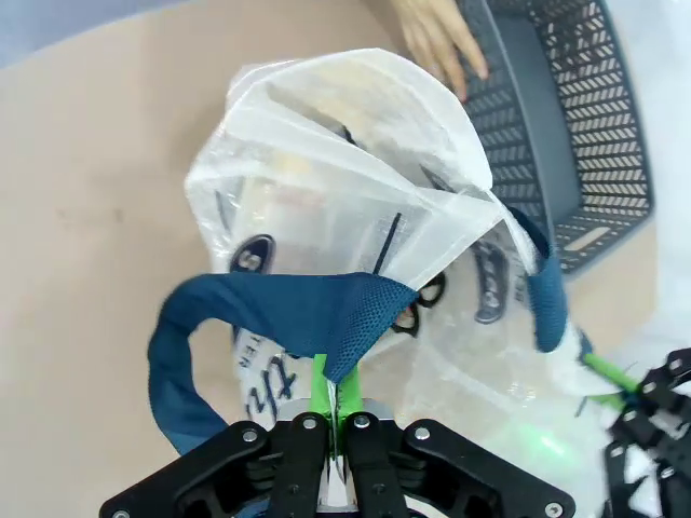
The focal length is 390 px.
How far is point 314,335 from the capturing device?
5.41 inches

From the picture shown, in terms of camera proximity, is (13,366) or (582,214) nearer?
(13,366)

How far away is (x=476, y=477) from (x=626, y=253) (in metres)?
0.653

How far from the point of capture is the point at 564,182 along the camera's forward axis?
0.488 m

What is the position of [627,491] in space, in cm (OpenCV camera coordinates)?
(13.3, 10.7, 12.7)

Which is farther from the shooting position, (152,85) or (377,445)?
(152,85)

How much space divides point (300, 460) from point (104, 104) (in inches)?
13.64

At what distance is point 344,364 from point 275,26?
0.340 m

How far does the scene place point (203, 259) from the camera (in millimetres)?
337

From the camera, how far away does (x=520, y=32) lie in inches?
17.02

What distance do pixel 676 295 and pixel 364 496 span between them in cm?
114.3

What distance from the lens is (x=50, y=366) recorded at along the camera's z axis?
0.294m

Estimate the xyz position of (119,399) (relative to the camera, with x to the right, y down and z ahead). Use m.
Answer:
(-0.219, 0.132, 0.322)

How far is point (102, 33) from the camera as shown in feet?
0.903

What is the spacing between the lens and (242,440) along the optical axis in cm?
9.5

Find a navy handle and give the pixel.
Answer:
(293, 308)

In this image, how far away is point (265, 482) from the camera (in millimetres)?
97

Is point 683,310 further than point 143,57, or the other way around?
point 683,310
